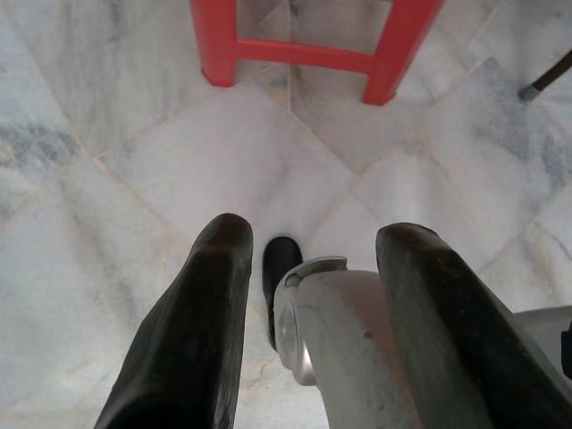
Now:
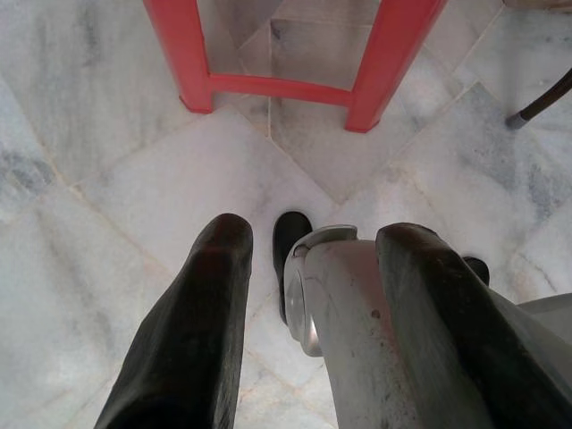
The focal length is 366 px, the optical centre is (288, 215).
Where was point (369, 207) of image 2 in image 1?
[387, 178]
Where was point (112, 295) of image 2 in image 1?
[134, 265]
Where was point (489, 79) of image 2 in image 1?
[501, 53]
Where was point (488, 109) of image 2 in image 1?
[501, 82]
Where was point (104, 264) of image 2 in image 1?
[126, 235]
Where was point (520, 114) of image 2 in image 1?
[533, 85]
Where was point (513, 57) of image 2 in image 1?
[524, 32]
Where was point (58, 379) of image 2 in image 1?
[80, 349]
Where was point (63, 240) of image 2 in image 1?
[86, 211]
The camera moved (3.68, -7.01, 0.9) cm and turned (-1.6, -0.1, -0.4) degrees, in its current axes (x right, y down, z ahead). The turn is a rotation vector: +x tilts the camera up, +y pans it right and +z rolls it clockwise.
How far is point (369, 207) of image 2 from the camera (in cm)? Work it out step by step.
Match in image 1: (387, 178)
Lens distortion: small
With the camera's turn undone = (387, 178) rotated by (1.6, 0.1, 0.4) degrees = (388, 168)
Shift in y = 168 - 207 = -39 px
Pixels from centre = 168 - 215 = -47 px
Depth = (focal length * move down - pixels from centre * move ahead) / shift = (366 * (-7.01) - (-47) * 0.9) / (-39) = (-2565.66 - (-42.3)) / (-39) = -2523.36 / (-39) = 64.7 cm
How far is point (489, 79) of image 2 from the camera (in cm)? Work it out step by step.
Match in image 1: (501, 53)
Lens distortion: small
With the camera's turn undone = (501, 53) rotated by (1.6, 0.1, 0.4) degrees = (506, 42)
Shift in y = 42 - 79 = -37 px
Pixels from centre = 42 - 215 = -173 px
Depth = (focal length * move down - pixels from centre * move ahead) / shift = (366 * (-7.01) - (-173) * 0.9) / (-37) = (-2565.66 - (-155.7)) / (-37) = -2409.96 / (-37) = 65.1 cm
